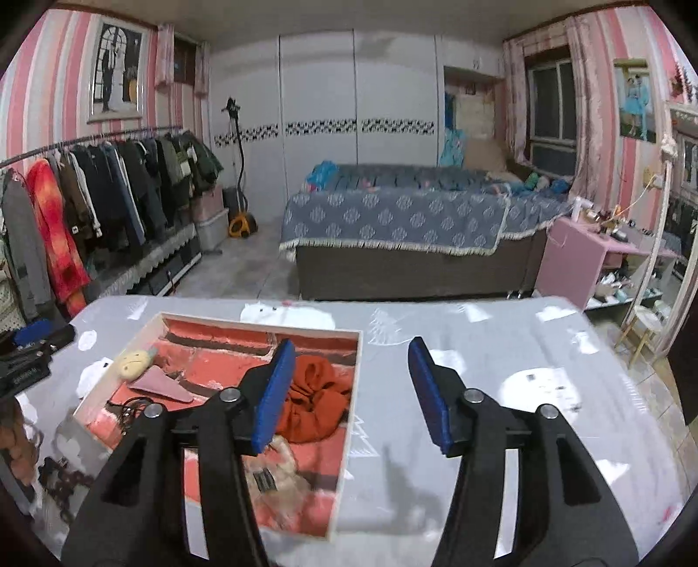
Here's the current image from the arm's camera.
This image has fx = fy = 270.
Depth reading at the surface at (x=449, y=402)? -> about 0.07 m
how far is it the surface at (x=385, y=75) to the surface at (x=254, y=67) -> about 1.64 m
How far away does the surface at (x=552, y=116) sit from the point where this was shot? -> about 1.95 m
how far away is the surface at (x=349, y=377) from the camera in this shot -> about 0.29 m
If I'm looking through this camera, how far away is the surface at (x=254, y=67)? -> about 2.45 m
Tell me which of the surface at (x=354, y=67) and the surface at (x=199, y=285) sits nearer to the lens. -> the surface at (x=199, y=285)
